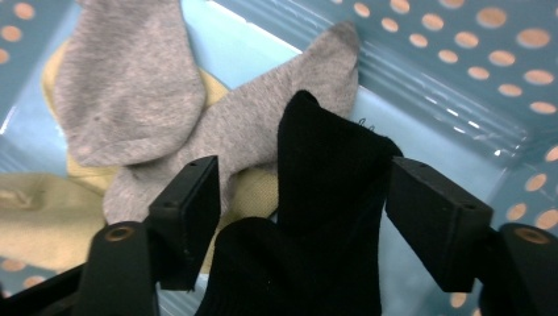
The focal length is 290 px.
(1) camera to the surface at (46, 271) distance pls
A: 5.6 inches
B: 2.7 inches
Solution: A: 5.6 inches
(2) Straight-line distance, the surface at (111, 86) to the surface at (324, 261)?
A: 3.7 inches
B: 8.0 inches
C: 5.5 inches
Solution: C: 5.5 inches
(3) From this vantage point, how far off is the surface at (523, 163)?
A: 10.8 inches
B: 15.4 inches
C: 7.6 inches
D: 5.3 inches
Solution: D: 5.3 inches
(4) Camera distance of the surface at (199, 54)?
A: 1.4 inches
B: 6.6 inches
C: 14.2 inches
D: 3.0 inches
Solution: B: 6.6 inches
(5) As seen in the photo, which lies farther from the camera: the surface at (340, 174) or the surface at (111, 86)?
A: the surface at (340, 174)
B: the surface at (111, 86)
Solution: B: the surface at (111, 86)
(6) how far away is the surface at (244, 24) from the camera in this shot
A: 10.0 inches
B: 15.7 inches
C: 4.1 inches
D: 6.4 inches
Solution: D: 6.4 inches
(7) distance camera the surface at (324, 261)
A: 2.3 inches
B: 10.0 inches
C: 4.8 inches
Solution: C: 4.8 inches
